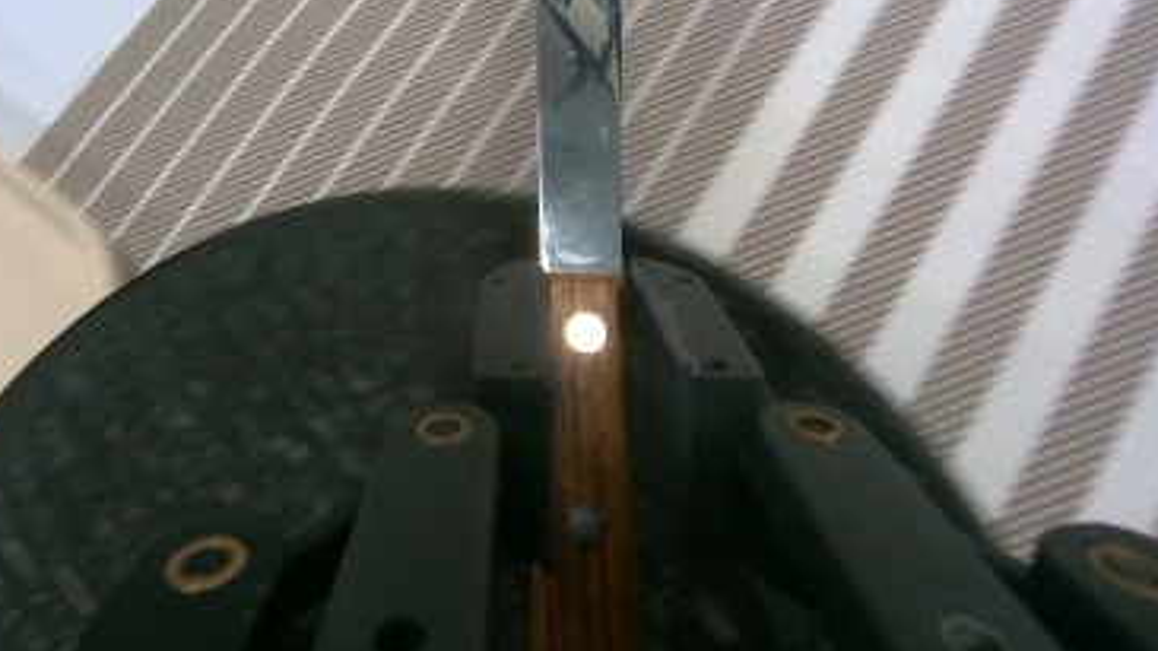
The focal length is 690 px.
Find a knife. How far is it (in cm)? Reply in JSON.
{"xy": [585, 624], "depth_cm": 8.3}
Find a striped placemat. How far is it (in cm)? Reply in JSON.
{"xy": [912, 58], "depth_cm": 15.5}
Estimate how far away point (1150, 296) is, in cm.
13.6
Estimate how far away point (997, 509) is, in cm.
12.9
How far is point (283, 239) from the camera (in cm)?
13.7
